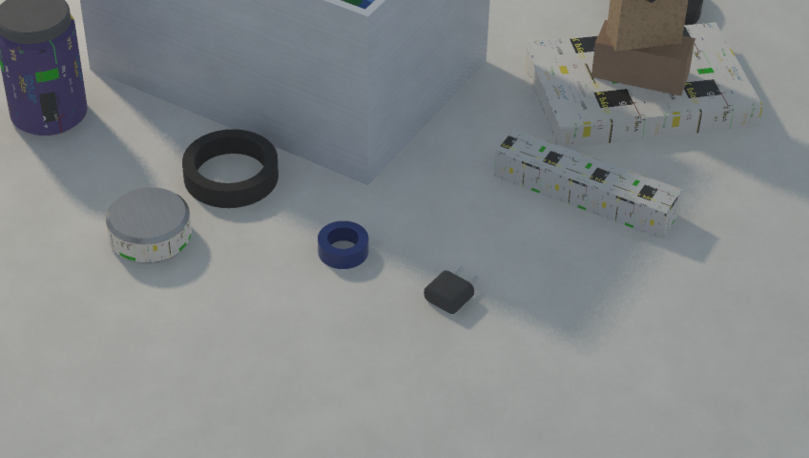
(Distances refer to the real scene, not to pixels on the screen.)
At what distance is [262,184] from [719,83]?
0.532 metres

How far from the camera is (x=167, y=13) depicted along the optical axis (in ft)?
5.761

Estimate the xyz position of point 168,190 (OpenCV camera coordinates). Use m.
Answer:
(-0.244, -0.040, 1.683)

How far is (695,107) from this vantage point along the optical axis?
180.6 cm

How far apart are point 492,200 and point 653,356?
265 mm

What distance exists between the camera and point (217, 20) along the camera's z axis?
171.9 cm

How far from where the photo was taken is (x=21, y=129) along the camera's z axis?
70.65 inches

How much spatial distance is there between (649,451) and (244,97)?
23.53 inches

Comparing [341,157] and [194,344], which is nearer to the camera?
[194,344]

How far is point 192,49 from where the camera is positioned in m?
1.769

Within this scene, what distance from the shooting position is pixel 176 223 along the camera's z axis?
164.6 centimetres

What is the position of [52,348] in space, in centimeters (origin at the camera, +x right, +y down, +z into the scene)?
(-33.7, 11.5, 156.6)

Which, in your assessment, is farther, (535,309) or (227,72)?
(227,72)

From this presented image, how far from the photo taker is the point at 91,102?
1.843m

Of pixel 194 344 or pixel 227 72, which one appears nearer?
pixel 194 344

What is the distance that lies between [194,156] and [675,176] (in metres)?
0.519

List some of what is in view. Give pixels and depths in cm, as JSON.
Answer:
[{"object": "box", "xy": [644, 64], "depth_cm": 180.8}]

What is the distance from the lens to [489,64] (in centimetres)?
190.7
